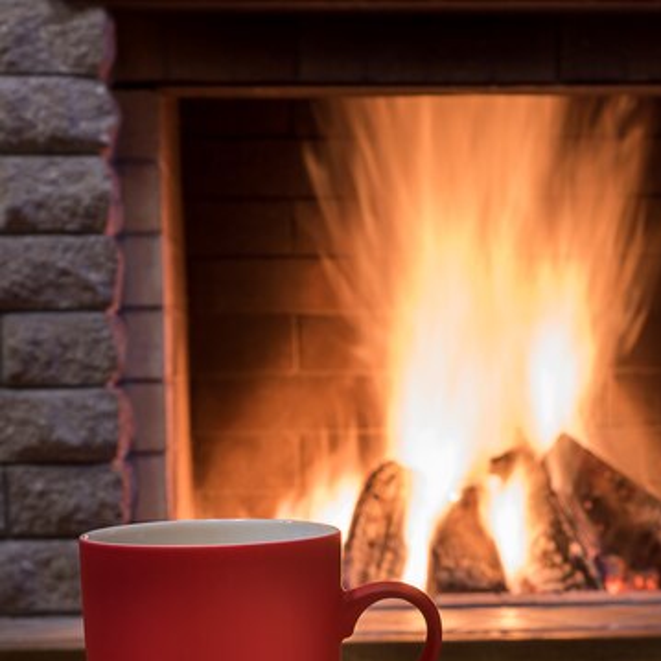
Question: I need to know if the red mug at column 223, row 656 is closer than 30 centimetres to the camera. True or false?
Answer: false

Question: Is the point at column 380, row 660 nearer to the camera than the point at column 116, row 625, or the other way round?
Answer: the point at column 116, row 625

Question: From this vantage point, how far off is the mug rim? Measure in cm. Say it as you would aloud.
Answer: sixty-nine centimetres

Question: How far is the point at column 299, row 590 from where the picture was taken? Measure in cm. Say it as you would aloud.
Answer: sixty-six centimetres

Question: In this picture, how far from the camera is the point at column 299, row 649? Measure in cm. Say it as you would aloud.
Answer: sixty-six centimetres

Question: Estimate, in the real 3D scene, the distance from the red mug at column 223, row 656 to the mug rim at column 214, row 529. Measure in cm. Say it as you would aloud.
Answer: six centimetres

